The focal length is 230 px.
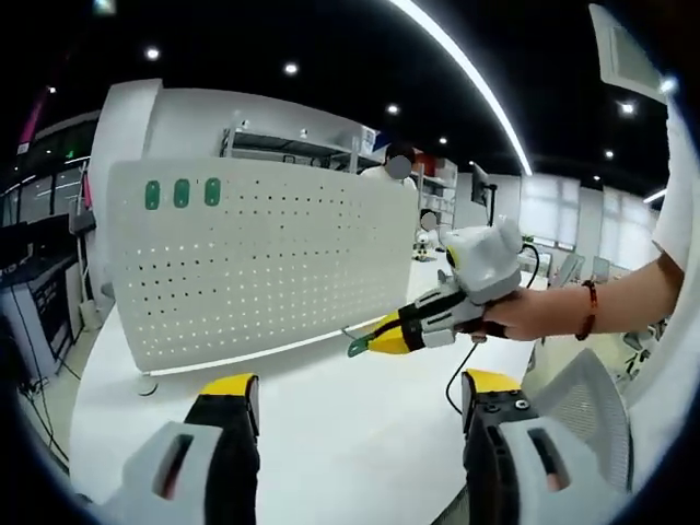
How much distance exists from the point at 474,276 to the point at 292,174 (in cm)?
34.0

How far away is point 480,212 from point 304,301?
5452mm

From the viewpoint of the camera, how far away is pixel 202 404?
67 millimetres

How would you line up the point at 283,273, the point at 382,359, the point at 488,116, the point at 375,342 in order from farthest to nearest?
the point at 488,116 > the point at 382,359 > the point at 283,273 > the point at 375,342

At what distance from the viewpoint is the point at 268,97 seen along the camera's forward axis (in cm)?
223.7

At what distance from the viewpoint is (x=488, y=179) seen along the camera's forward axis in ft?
6.56

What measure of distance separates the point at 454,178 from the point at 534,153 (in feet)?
6.79

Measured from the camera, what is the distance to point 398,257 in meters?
0.63

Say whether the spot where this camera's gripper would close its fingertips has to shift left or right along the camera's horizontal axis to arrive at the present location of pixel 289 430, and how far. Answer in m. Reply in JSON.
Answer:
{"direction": "left", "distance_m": 0.092}

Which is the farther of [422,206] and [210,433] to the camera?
[422,206]

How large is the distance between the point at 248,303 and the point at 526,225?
19.807ft

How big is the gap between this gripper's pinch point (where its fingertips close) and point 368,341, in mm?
133

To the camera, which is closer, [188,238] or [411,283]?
[188,238]

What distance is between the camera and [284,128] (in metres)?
2.54

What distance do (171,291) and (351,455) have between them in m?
0.36

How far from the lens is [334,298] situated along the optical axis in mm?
515

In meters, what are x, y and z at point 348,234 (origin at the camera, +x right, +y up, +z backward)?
(-0.017, 0.072, -0.497)

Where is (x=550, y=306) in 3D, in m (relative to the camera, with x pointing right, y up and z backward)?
(0.213, -0.042, -0.184)

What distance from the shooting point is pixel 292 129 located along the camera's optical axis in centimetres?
260.8

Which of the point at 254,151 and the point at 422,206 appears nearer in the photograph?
the point at 254,151

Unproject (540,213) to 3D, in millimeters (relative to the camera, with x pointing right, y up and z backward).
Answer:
(4416, 1293, -4117)

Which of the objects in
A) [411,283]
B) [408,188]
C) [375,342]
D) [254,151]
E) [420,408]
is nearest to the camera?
[375,342]

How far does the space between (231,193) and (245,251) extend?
0.10 metres

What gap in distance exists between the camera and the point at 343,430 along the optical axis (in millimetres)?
271

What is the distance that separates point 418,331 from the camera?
0.23m

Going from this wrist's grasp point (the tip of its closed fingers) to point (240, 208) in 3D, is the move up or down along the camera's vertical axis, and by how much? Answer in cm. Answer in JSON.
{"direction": "up", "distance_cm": 14.8}

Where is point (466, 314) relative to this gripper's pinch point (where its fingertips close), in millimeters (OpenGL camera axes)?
(110, 5, -81)
